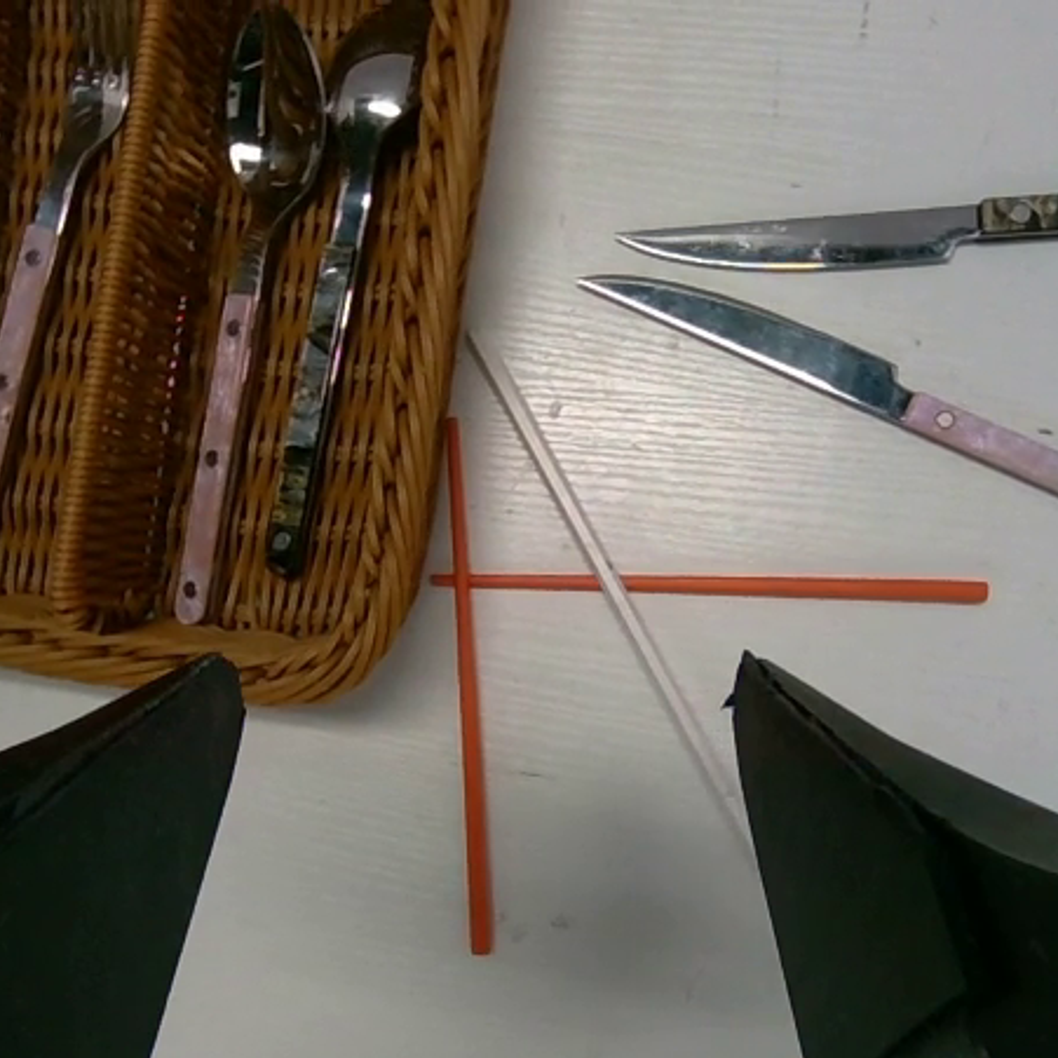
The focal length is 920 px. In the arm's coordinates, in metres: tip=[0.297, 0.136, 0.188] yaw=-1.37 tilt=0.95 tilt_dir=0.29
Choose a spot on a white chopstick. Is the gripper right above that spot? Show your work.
White chopstick: at (594, 564)
Where the gripper would land: (570, 653)
Error right in the image ≈ 0.008 m
Error up in the image ≈ 0.031 m
Image right, in the arm's axes = (cos(yaw), sin(yaw)) = (cos(-1.37), sin(-1.37)) = (0.199, -0.980)
Image up, in the arm's axes = (-sin(yaw), cos(yaw)) = (0.980, 0.199)
Move = error right × image right + error up × image up = 0.008 × (0.199, -0.980) + 0.031 × (0.980, 0.199) = (0.032, -0.002) m
Goal = tip + move = (0.297, 0.136) + (0.032, -0.002) = (0.329, 0.134) m
Length of the move = √(0.032² + (-0.002)²) = 0.032 m
Lined up (within 0.02 m)? 0.032 ≥ 0.02, so no
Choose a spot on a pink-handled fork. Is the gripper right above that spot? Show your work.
Pink-handled fork: at (31, 285)
Where the gripper would land: (570, 653)
Error right in the image ≈ -0.194 m
Error up in the image ≈ 0.132 m
Image right, in the arm's axes = (cos(yaw), sin(yaw)) = (cos(-1.37), sin(-1.37)) = (0.199, -0.980)
Image up, in the arm's axes = (-sin(yaw), cos(yaw)) = (0.980, 0.199)
Move = error right × image right + error up × image up = -0.194 × (0.199, -0.980) + 0.132 × (0.980, 0.199) = (0.091, 0.216) m
Goal = tip + move = (0.297, 0.136) + (0.091, 0.216) = (0.388, 0.352) m
Length of the move = √(0.091² + 0.216²) = 0.234 m
Lined up (within 0.02 m)? 0.234 ≥ 0.02, so no
